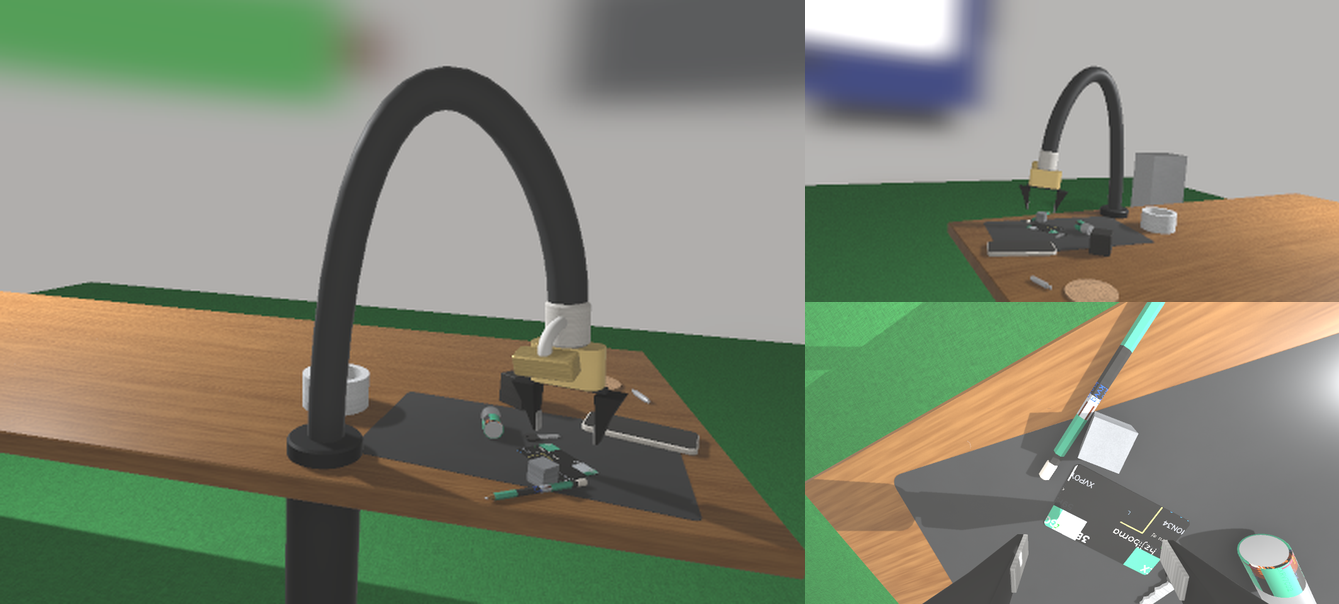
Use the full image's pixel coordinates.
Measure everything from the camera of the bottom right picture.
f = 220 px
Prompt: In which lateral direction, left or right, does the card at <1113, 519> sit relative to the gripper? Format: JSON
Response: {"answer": "right"}

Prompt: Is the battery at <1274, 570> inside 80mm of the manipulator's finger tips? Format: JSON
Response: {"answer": false}

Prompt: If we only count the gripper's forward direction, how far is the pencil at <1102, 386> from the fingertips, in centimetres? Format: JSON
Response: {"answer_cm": 3.0}

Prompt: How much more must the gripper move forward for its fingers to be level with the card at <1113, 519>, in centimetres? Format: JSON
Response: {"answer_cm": 4.0}

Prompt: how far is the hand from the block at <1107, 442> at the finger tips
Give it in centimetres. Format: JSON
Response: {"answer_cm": 5.3}

